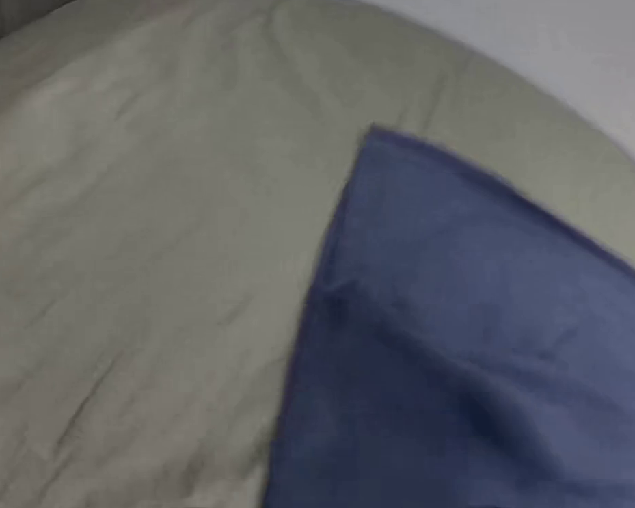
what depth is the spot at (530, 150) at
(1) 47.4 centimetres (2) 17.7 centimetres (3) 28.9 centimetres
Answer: 1
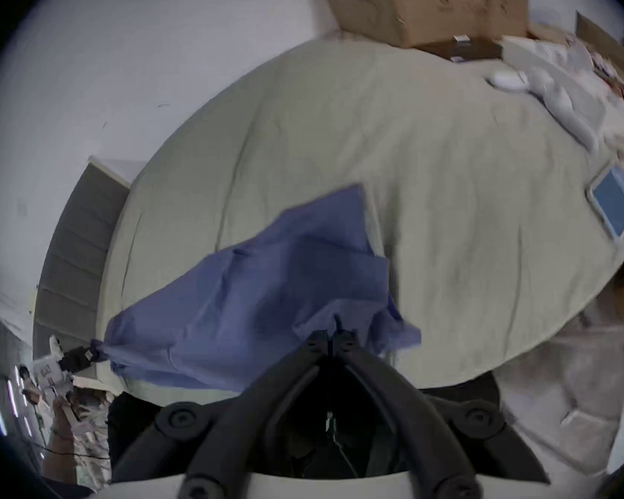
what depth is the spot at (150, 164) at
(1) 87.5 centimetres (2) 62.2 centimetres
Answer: 1
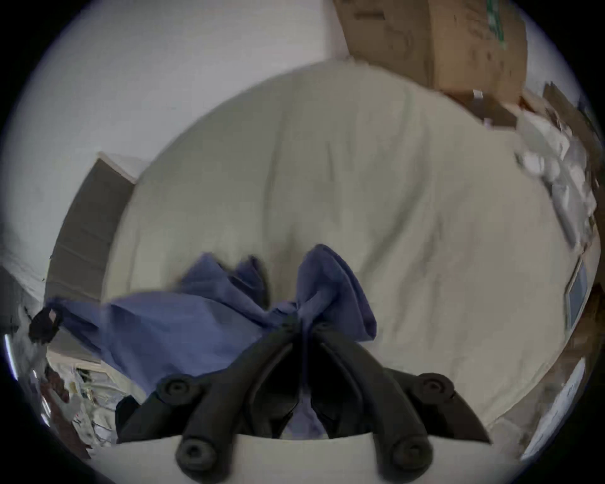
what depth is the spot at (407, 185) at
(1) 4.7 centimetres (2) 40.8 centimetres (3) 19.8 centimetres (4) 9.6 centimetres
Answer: 3
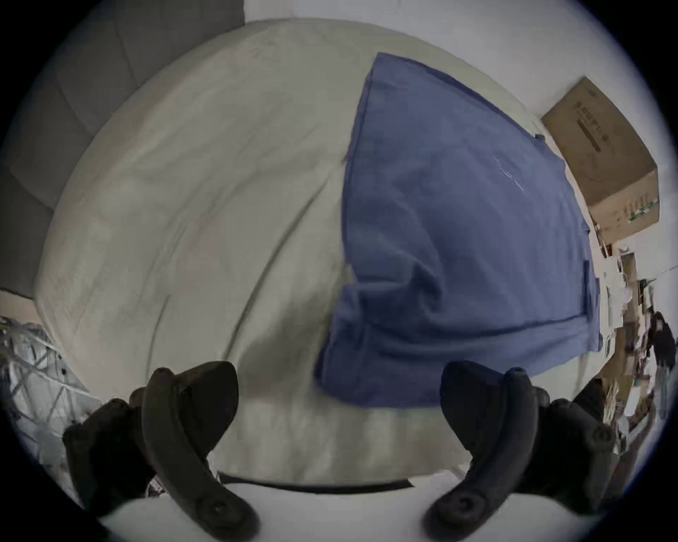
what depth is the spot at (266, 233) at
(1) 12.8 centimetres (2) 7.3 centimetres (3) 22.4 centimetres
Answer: 1
